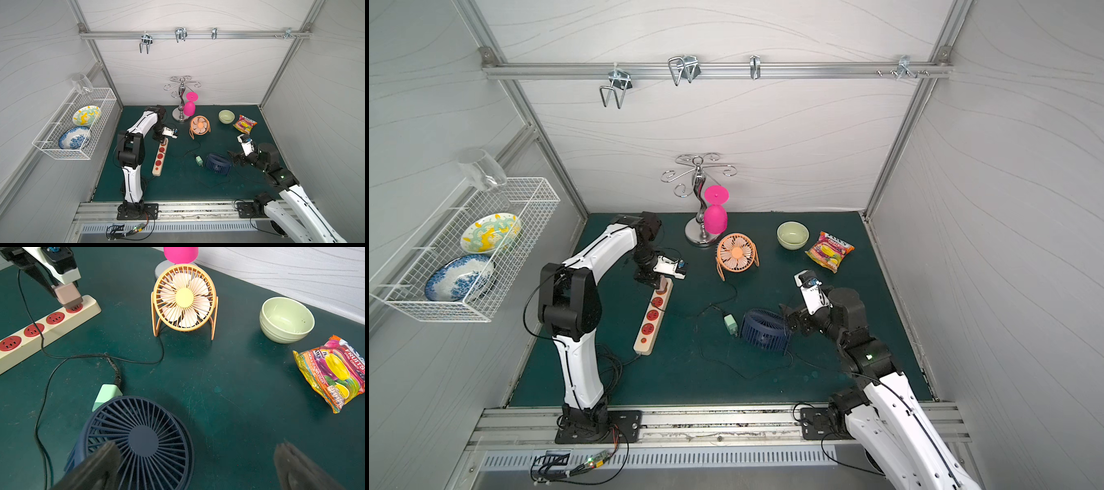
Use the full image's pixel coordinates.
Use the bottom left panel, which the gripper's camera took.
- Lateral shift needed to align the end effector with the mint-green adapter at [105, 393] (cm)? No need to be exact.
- It's 15 cm left.
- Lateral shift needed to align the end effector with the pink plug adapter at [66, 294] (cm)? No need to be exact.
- It's 28 cm left.
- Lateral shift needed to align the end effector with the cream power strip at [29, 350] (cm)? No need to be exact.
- It's 35 cm left.
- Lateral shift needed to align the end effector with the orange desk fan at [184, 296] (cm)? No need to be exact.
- It's 2 cm left.
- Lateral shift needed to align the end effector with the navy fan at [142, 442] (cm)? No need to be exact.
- It's 6 cm left.
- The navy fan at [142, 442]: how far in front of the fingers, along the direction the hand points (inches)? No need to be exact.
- About 3 in, forward only.
